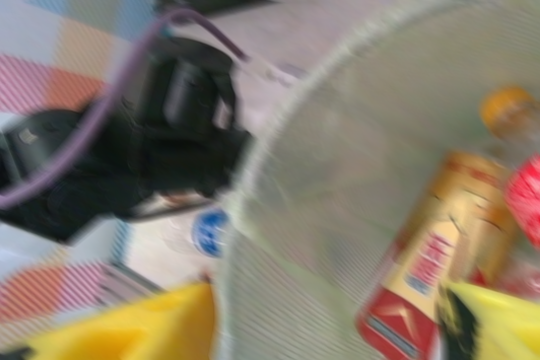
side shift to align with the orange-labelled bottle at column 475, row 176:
right 9.3 cm
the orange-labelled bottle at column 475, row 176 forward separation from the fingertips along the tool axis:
14.4 cm
